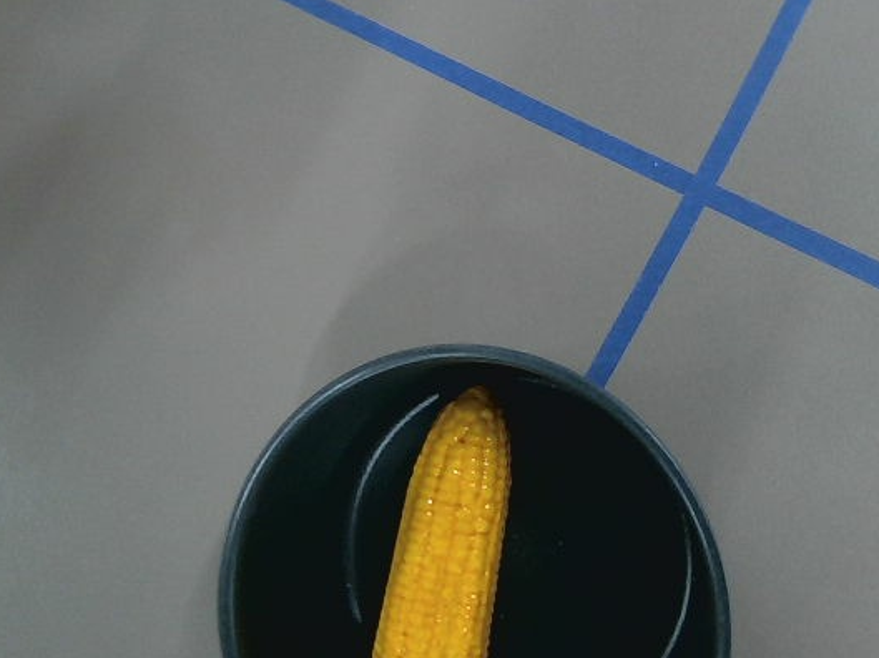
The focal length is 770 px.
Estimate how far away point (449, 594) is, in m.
0.29
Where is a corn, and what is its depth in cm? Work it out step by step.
Position in the image: (432, 638)
Edge pixels: (397, 534), (500, 548)
Apparent size = sqrt((500 - 397)^2 + (548 - 534)^2) = 104 px
Physical size ≈ 4.1 cm
Distance from the camera = focal length * physical size / apparent size = 770 * 4.1 / 104 = 30.4 cm
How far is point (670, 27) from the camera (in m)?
0.34
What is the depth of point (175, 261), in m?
0.38
